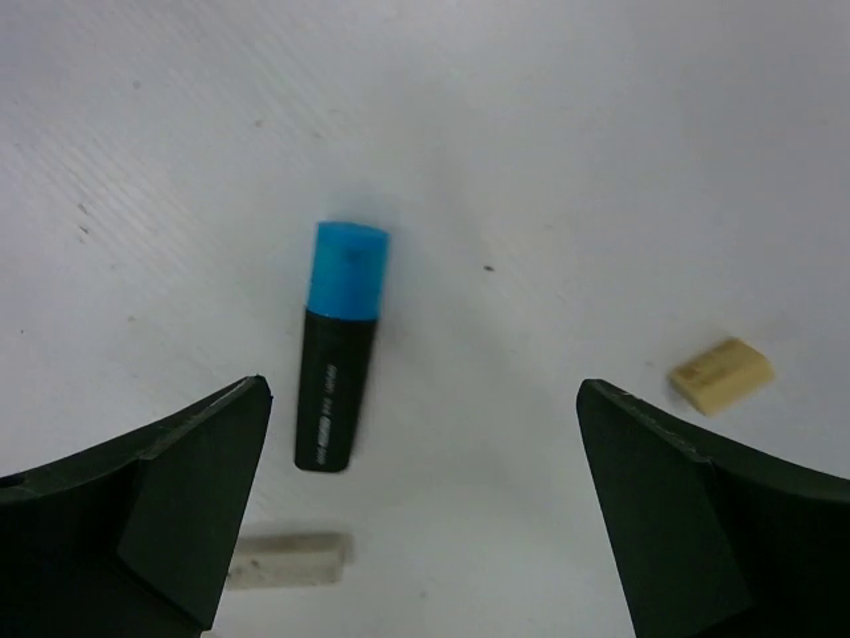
Moving the beige eraser seen at <720, 374> the greatest distance sideways to touch a side border, which border, left or right, would it touch?
=> left
Would you agree or disagree with calling it a mistake to say the beige eraser seen at <720, 374> is left of the gripper from the camera's view?
=> agree
Is nudging the whitish eraser seen at <286, 560> to the left in the camera frame the way to close the gap between it and the gripper?
=> no
Sliding the whitish eraser seen at <286, 560> straight sideways out of the frame, which way is the longer trip, right or left?
=> right
